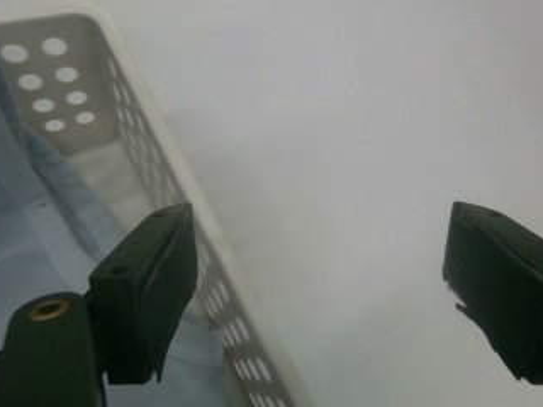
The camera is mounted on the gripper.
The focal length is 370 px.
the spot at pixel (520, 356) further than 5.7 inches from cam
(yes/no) no
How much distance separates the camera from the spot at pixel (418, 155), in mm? 269 millimeters
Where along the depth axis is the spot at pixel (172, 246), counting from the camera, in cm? 8.2 centimeters
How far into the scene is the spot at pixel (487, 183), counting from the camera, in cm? 27.5 centimeters
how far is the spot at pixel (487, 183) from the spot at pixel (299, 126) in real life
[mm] 152 millimeters
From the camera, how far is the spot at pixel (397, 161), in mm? 263 millimeters
